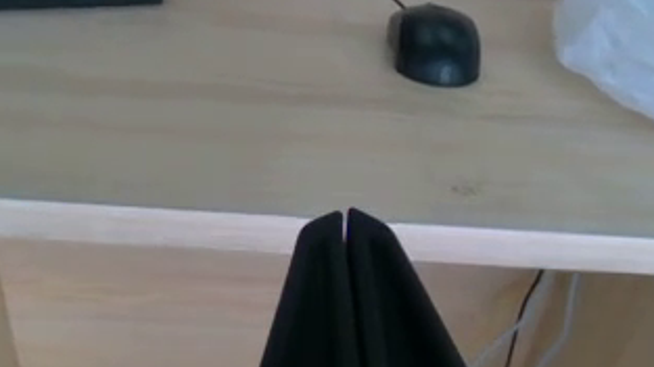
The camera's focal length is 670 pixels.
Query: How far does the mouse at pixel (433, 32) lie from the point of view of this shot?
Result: 398mm.
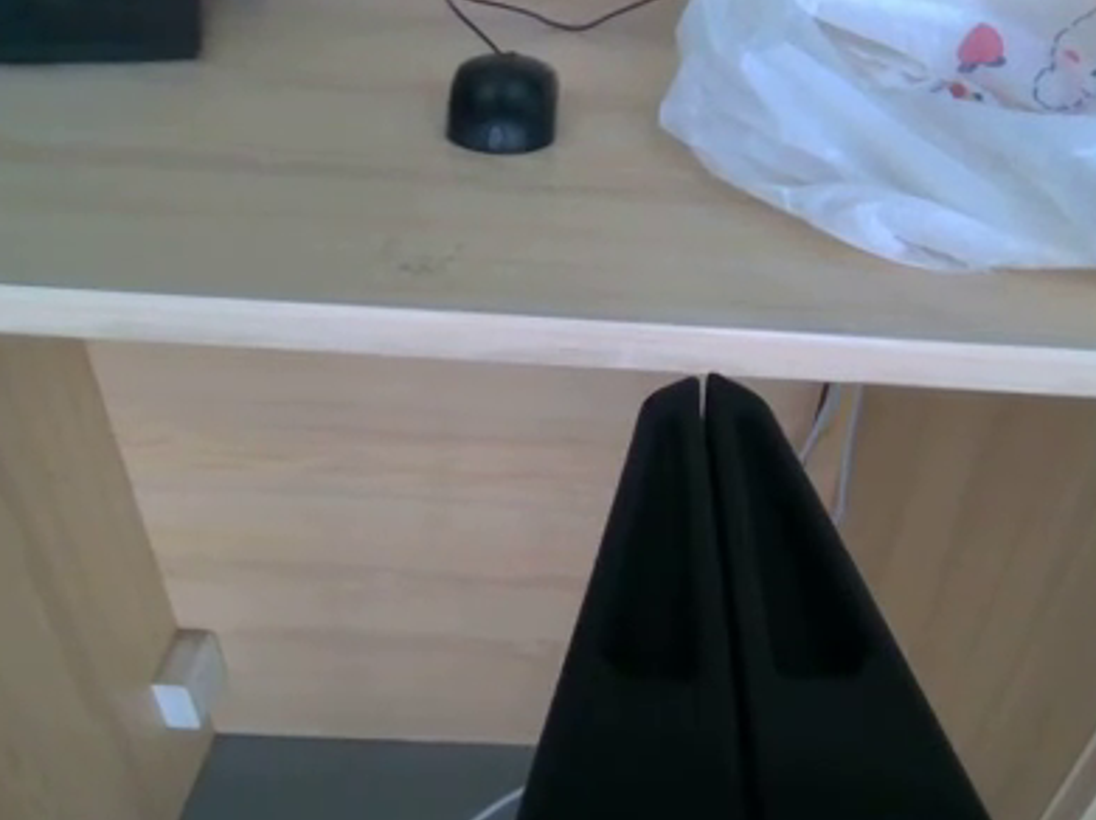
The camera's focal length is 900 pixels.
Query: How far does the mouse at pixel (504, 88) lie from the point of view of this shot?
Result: 416mm.
